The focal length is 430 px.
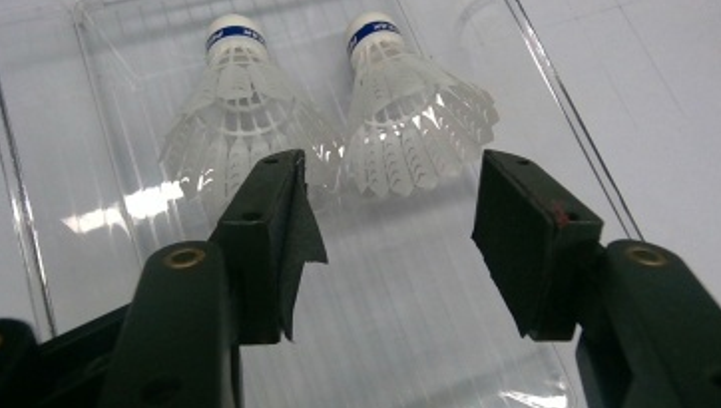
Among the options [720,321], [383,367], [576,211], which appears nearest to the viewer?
[720,321]

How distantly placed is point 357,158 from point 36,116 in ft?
0.462

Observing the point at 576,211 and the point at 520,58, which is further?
the point at 520,58

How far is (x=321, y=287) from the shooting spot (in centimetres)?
18.4

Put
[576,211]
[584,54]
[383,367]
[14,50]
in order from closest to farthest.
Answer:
[576,211], [383,367], [14,50], [584,54]

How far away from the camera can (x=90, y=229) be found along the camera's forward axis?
7.10 inches

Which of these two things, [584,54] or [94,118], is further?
[584,54]

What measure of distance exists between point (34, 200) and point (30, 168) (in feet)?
0.047

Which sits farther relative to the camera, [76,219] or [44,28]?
[44,28]

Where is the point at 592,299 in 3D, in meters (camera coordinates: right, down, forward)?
(0.043, 0.018, 0.078)

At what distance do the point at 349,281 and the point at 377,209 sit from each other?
35mm

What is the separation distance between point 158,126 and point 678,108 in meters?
0.267

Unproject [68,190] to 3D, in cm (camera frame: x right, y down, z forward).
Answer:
(-12.2, -0.6, 18.4)

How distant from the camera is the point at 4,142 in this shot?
0.612ft

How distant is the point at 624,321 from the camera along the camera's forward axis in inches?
2.57

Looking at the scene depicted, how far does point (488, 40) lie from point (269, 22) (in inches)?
4.48

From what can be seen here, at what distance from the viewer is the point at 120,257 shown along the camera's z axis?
0.178 m

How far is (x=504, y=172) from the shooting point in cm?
9.9

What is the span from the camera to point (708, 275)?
0.676 ft

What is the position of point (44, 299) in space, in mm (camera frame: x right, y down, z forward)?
(-124, 38, 171)

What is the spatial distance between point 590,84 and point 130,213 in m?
0.235

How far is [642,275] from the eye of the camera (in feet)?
0.228

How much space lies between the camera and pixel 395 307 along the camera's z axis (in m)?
0.185
